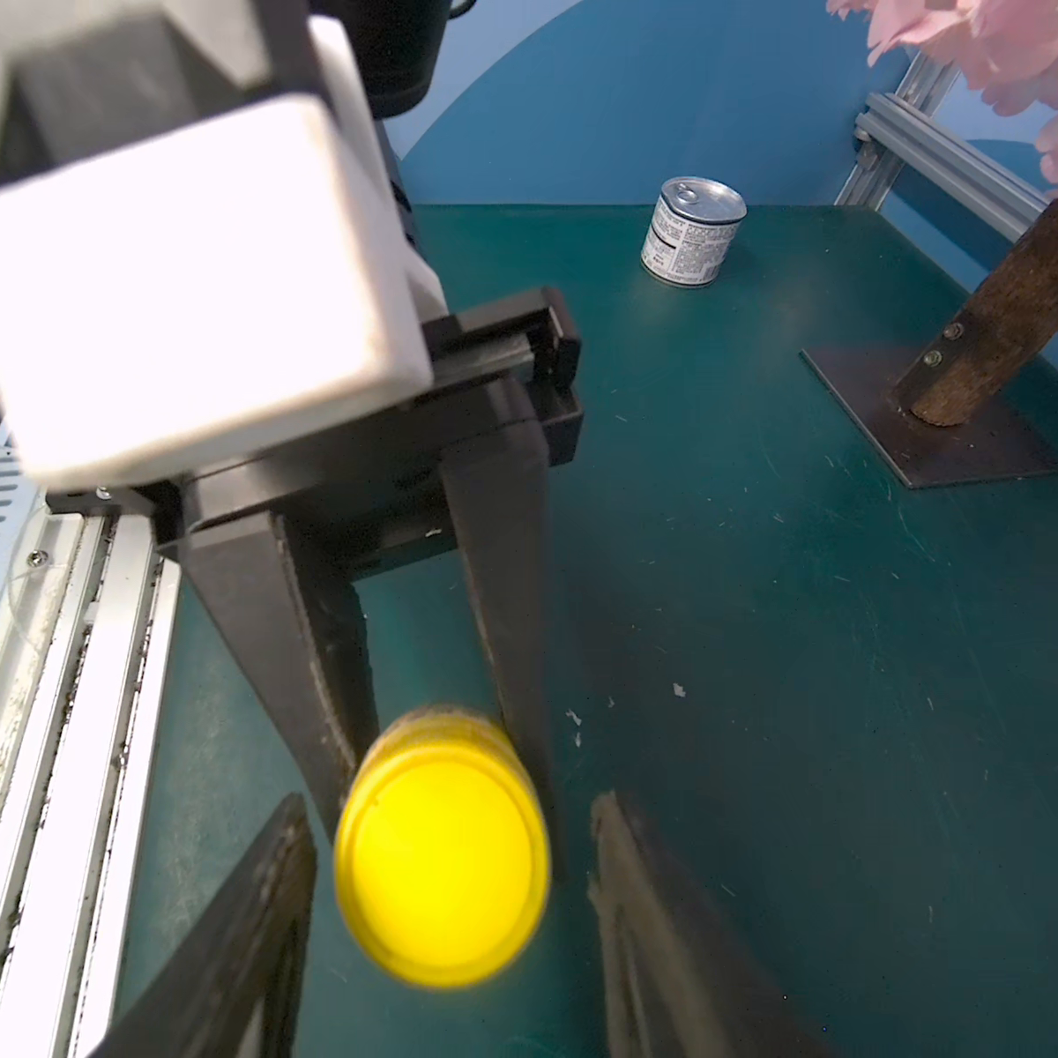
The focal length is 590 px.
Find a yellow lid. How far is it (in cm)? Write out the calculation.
Position in the image: (438, 835)
Edges: (335, 848), (547, 848)
Apparent size = 547 - 335 = 212 px
Actual size ≈ 3.2 cm
Depth = focal length × actual size / apparent size = 590 × 3.2 / 212 = 8.9 cm
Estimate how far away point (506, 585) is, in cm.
12.0
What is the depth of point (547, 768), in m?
0.11
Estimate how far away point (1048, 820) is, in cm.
29.3
